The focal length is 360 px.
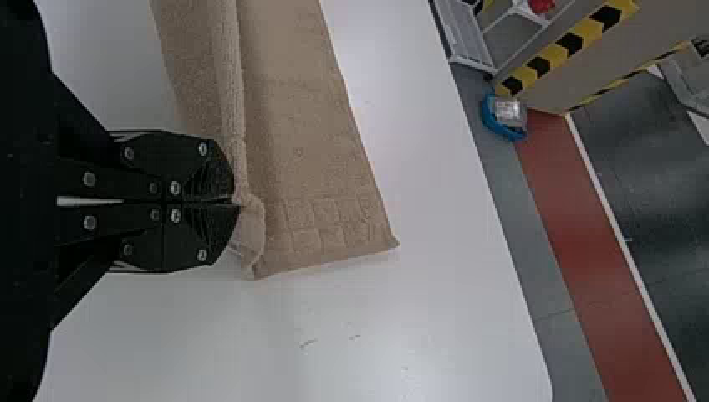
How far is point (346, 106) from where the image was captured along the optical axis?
44.4 cm

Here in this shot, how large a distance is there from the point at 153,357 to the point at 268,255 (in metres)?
0.114

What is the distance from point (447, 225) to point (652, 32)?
7.685ft

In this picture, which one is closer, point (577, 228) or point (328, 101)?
point (328, 101)

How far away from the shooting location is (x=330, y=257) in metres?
0.358

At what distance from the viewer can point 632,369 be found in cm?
200.9

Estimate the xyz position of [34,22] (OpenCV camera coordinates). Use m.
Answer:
(-0.095, -0.052, 0.105)

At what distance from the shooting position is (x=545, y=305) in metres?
1.818

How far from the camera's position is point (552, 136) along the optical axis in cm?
258.4

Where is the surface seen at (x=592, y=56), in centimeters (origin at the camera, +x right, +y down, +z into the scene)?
(134.6, -82.8, 208.0)

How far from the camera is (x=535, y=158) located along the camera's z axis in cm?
232.6

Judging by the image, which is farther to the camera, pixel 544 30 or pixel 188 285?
pixel 544 30

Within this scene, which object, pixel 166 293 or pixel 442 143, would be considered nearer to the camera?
pixel 166 293

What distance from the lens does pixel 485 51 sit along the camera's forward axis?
234.8cm

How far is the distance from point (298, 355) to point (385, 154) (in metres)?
0.251

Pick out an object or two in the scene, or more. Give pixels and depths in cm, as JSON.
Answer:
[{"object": "towel", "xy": [300, 126], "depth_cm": 39.6}]

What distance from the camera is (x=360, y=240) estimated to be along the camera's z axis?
38.2 cm

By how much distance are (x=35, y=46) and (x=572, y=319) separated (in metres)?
2.262
